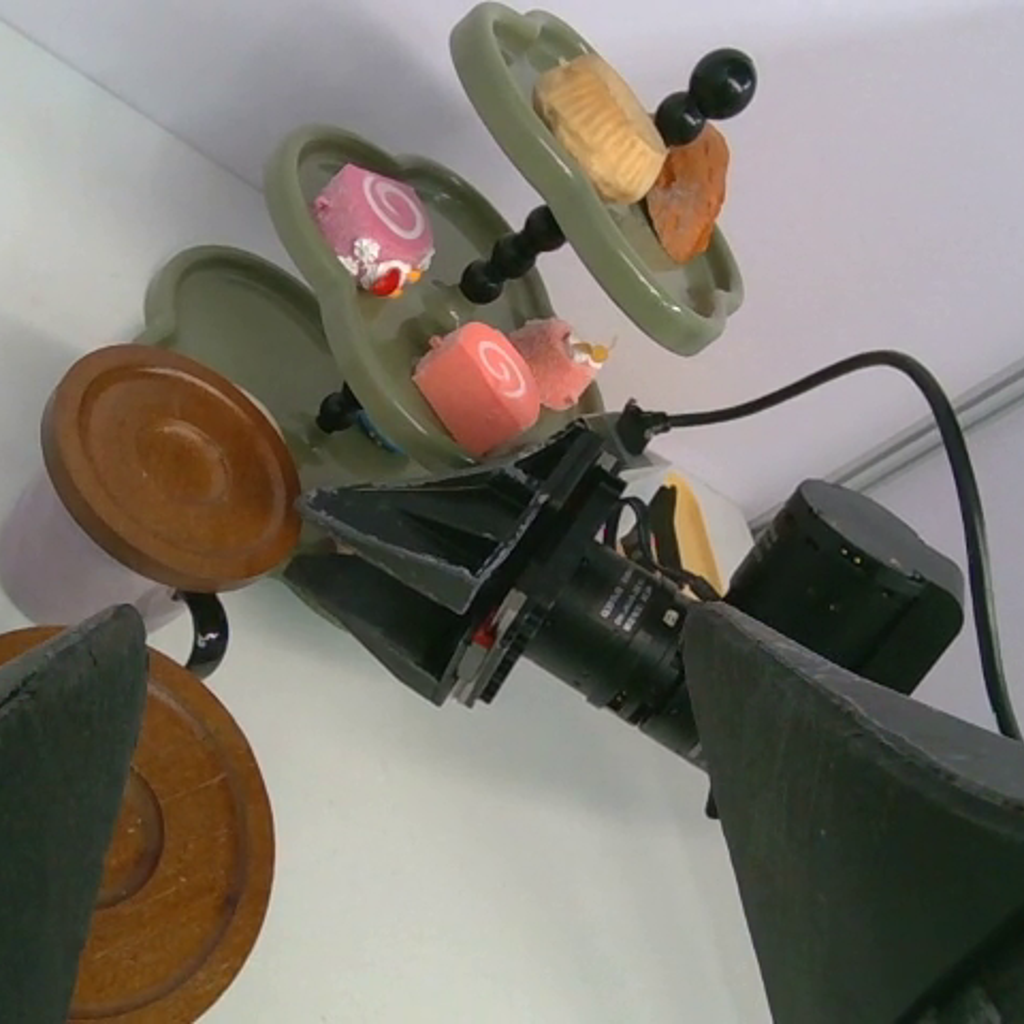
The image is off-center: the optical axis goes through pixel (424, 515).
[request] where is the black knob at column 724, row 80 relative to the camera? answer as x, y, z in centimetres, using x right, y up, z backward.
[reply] 13.2, 19.1, -40.0
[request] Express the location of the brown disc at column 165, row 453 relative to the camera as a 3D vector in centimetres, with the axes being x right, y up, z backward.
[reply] -10.1, 2.4, -35.9
